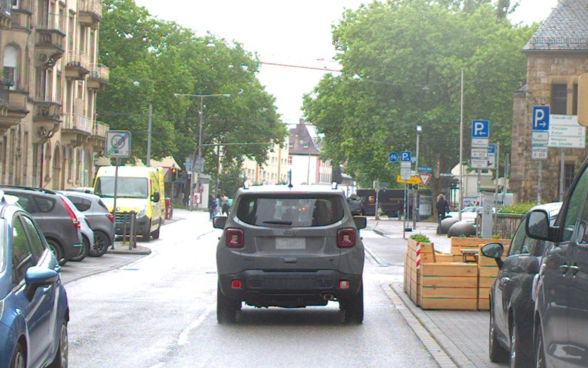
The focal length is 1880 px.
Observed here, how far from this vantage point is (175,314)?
2416cm

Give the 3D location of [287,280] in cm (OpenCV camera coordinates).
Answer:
(-7, 111, 2178)

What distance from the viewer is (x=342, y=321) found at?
2287 centimetres

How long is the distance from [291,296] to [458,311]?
415 cm

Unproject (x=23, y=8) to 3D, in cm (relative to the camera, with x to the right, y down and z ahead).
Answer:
(-1120, -720, 7817)

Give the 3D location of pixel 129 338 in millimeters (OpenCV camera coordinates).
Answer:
(-1772, 1644, 20273)

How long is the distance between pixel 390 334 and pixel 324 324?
1.50m

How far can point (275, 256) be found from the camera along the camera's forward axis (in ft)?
71.7

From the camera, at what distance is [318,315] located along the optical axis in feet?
71.9

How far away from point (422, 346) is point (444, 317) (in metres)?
4.58

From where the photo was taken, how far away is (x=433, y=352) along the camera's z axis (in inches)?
732

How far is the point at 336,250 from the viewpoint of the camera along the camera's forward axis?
2184 cm

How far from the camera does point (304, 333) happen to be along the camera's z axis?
70.0 feet

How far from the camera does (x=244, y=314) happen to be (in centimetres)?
2178

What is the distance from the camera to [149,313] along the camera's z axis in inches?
953
